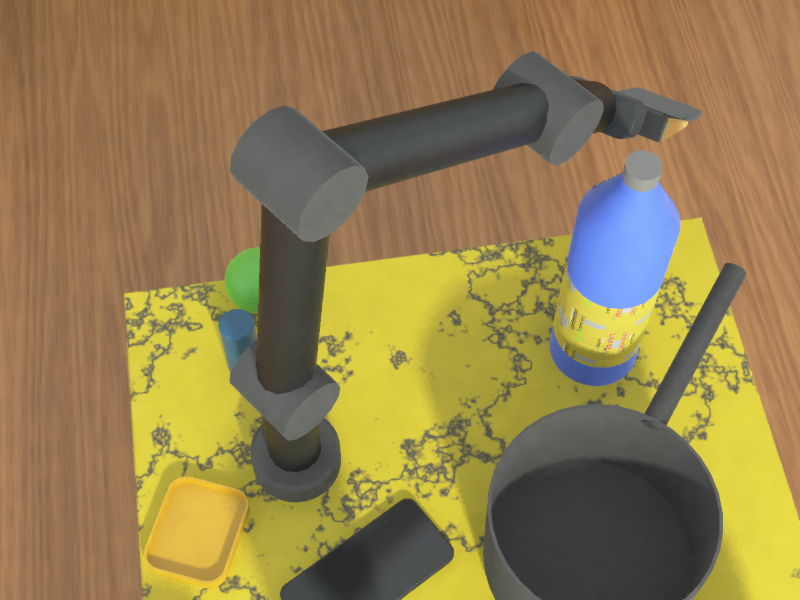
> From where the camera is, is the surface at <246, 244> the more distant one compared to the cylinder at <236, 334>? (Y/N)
Y
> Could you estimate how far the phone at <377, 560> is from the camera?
about 1.2 m
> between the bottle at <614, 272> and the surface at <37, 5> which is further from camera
the surface at <37, 5>
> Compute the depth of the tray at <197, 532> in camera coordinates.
about 1.2 m
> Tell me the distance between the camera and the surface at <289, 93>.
about 2.4 m
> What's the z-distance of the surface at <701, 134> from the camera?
about 2.4 m
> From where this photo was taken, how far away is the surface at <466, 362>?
about 1.3 m
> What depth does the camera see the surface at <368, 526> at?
about 1.2 m
